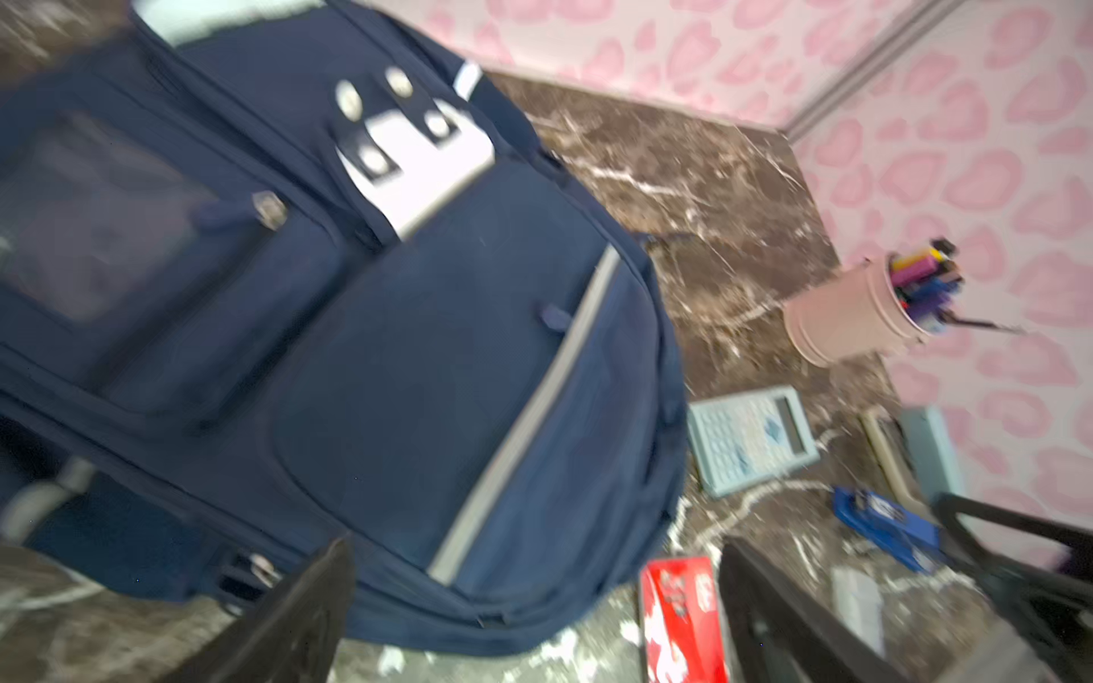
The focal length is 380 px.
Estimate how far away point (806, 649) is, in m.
0.064
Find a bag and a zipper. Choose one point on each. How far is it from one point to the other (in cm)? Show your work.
Bag: at (336, 323), depth ≈ 17.9 cm
Zipper: at (446, 565), depth ≈ 16.5 cm
Difference across the image ≈ 11.2 cm
Depth difference = 17.9 − 16.5 = 1.4 cm
Total distance = √(difference across the image² + depth difference²) = √(11.2² + 1.4²) = 11.3 cm
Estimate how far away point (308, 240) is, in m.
0.216
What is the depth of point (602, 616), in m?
0.302
